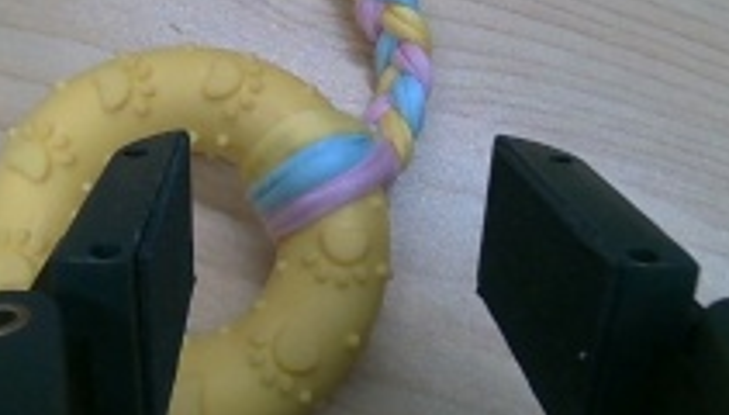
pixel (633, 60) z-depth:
6.5 inches
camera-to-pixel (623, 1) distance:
6.7 inches
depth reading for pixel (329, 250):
4.9 inches
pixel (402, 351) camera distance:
5.7 inches
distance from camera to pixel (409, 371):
5.7 inches
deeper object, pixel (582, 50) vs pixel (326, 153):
Pixel (582, 50)
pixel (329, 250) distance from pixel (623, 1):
3.7 inches
